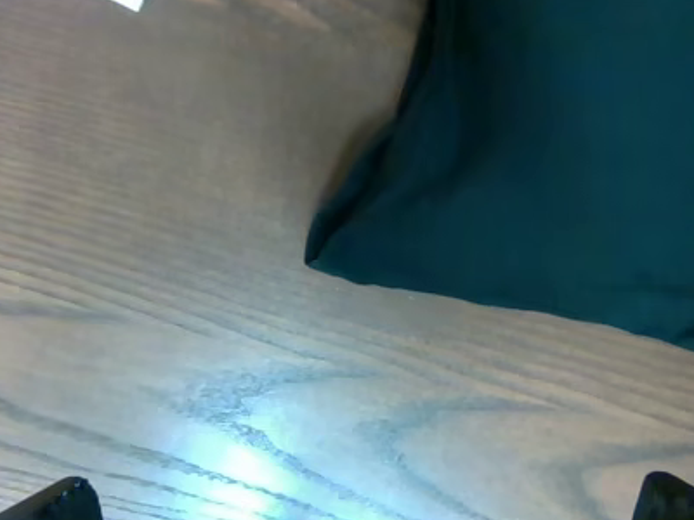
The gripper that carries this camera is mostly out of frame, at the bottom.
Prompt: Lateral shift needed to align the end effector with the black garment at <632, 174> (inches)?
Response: Right by 6.2 in.

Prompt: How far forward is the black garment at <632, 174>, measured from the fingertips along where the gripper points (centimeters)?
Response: About 24.9 cm.

